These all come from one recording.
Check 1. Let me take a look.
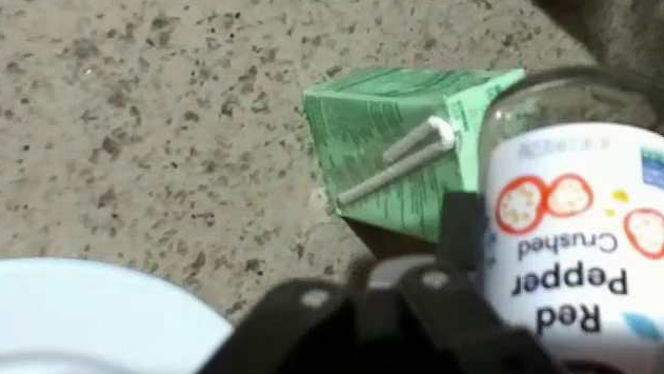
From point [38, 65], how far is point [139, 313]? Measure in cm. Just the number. 10.3
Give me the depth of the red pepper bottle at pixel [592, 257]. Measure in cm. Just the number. 13.3
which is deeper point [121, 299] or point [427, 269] point [121, 299]
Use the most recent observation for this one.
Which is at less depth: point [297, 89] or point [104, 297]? point [104, 297]
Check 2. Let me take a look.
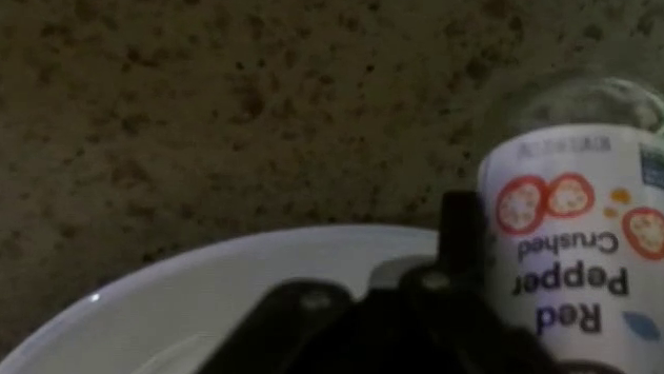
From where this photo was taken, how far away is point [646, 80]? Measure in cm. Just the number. 22.4
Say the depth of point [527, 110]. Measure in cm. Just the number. 15.5
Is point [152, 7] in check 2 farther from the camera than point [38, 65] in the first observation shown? no
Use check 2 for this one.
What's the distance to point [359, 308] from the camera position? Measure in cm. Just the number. 12.5
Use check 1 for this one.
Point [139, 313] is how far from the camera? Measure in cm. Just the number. 32.2
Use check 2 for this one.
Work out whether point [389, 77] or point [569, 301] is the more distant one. point [389, 77]
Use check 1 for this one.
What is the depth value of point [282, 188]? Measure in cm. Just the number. 36.8
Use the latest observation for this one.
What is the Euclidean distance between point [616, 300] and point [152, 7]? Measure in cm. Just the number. 12.9
